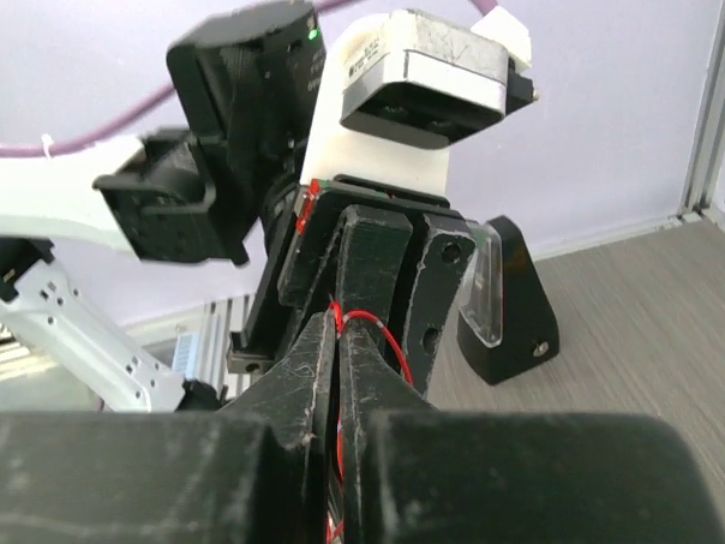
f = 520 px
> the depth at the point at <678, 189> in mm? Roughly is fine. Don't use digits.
eight hundred twenty-five millimetres
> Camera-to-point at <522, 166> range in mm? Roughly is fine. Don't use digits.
seven hundred seventy millimetres
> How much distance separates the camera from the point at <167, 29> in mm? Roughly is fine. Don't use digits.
five hundred ninety-three millimetres
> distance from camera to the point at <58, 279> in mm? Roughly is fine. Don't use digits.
four hundred fifty millimetres
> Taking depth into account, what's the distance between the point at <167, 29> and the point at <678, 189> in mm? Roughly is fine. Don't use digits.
seven hundred seventy-six millimetres
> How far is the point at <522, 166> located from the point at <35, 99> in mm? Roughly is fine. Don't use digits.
six hundred sixty millimetres
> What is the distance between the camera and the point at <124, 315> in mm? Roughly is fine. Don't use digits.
eight hundred sixty-four millimetres
